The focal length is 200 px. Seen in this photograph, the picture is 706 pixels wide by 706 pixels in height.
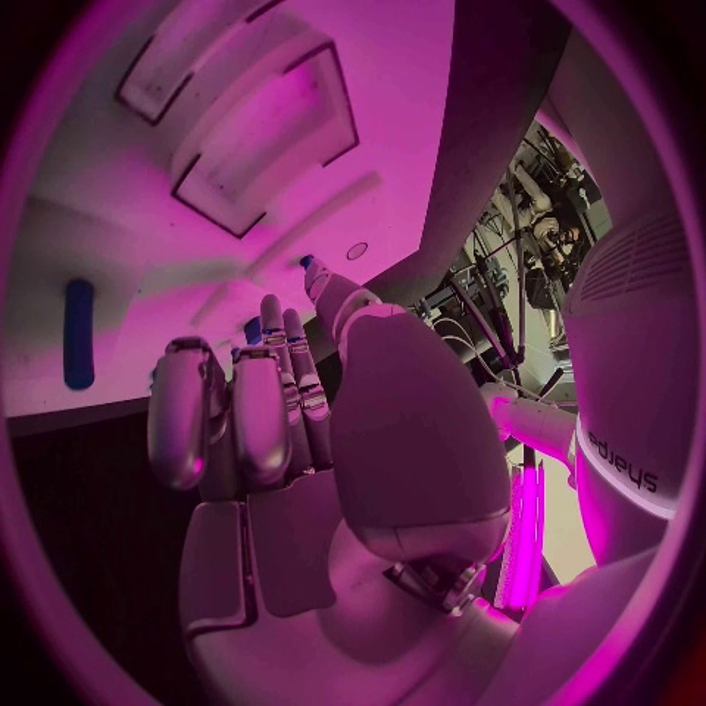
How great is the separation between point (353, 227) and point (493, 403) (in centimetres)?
50.7

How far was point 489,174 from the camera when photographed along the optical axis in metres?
0.156

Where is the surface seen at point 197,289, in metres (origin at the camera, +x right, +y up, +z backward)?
(-0.107, 0.036, -0.115)

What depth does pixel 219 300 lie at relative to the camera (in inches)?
5.54

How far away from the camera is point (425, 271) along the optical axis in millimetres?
389

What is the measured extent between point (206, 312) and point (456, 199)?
0.903 ft

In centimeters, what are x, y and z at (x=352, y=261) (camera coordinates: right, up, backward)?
(0.5, 7.4, -19.4)

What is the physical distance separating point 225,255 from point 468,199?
265 mm

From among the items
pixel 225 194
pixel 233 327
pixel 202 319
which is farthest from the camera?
pixel 233 327

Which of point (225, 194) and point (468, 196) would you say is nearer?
point (225, 194)

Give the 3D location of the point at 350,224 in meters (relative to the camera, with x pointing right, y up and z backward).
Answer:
(0.002, 0.080, -0.142)

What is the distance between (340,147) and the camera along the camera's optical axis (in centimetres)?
6.7

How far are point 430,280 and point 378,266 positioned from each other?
29.0 cm

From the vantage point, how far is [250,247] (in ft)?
0.381

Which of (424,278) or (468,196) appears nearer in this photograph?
(468,196)

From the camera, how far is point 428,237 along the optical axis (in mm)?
249

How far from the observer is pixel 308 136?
5.8cm

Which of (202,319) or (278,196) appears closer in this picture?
(278,196)

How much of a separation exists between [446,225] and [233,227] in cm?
26.7

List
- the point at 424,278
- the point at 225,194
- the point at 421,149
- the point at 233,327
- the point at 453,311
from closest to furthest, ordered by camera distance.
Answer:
the point at 225,194
the point at 421,149
the point at 233,327
the point at 424,278
the point at 453,311

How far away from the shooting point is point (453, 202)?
188 millimetres

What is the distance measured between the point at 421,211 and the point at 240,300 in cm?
18.9

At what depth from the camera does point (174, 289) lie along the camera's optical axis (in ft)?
0.331
